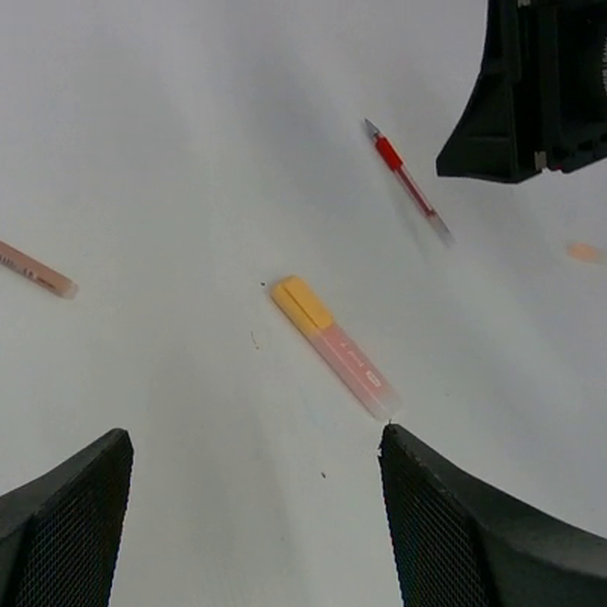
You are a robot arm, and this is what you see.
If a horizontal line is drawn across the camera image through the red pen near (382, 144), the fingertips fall below it.
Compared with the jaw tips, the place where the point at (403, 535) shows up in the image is lower.
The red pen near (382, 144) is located 42.6cm from the end effector's fingertips.
